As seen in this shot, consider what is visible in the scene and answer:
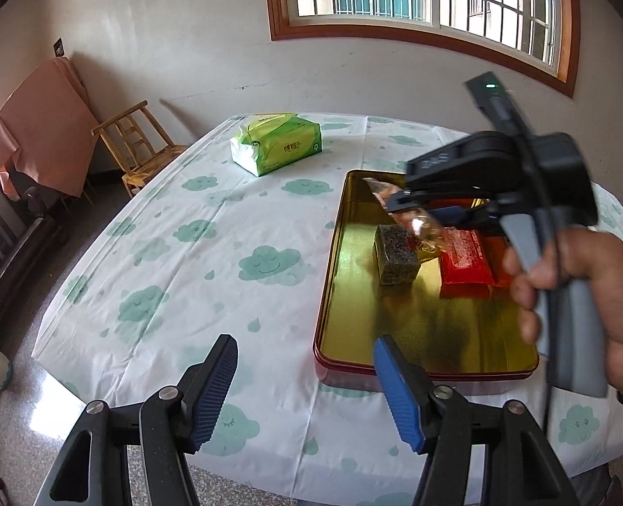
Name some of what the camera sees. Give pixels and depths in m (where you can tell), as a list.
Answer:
- desk [202,253]: 0.299 m
- gold-lined tin [394,324]: 0.224 m
- clear snack packet [416,223]
- green tissue pack [277,142]: 0.400 m
- red packet [466,260]: 0.250 m
- dark wrapped block [397,253]: 0.243 m

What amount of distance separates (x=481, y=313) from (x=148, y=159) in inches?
66.47

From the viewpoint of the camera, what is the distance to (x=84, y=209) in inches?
64.34

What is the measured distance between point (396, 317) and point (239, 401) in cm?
15.3

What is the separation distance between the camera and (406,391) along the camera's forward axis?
7.5cm

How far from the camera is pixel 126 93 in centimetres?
126.2

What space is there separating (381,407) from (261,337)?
11.6cm

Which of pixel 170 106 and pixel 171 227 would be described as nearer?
pixel 171 227

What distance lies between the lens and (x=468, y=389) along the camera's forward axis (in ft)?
0.552

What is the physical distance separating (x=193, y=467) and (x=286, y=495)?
0.083 metres

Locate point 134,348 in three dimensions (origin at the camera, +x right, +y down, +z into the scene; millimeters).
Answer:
(-176, 92, 212)

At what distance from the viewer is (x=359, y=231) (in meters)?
0.309

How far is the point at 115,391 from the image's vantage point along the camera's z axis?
178 mm

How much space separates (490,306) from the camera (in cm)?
22.8

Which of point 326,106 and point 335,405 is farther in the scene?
point 326,106

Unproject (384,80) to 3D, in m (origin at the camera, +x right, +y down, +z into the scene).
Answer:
(0.341, -0.811, 1.035)

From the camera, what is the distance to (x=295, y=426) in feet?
0.551

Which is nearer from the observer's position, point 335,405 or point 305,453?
point 305,453
